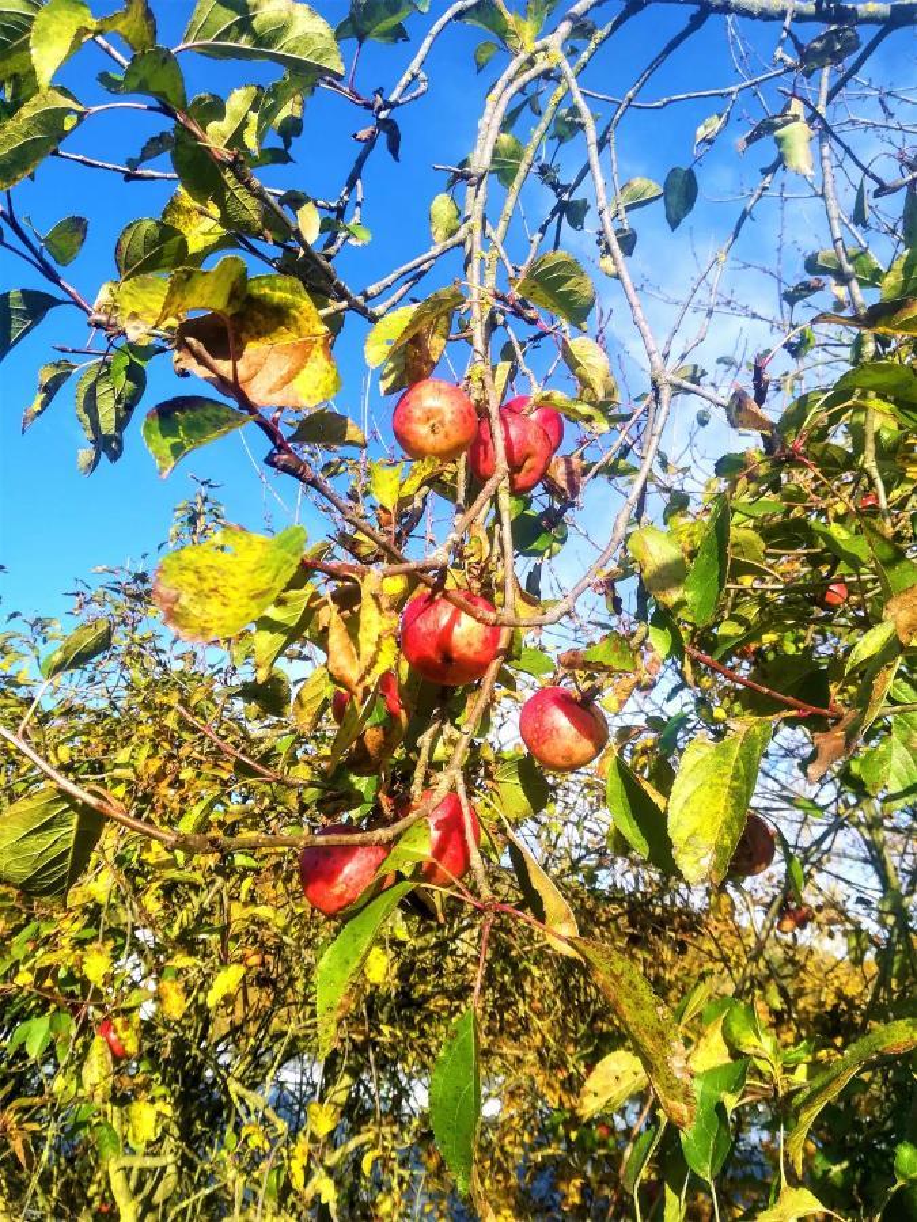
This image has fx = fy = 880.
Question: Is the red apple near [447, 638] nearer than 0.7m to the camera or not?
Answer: Yes.

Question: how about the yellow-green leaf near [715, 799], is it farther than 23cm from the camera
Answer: Yes.

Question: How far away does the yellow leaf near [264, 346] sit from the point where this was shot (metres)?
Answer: 0.42

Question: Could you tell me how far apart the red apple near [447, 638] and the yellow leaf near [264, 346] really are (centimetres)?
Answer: 19

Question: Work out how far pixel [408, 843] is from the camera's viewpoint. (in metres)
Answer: 0.41

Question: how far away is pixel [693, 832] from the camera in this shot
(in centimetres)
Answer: 48

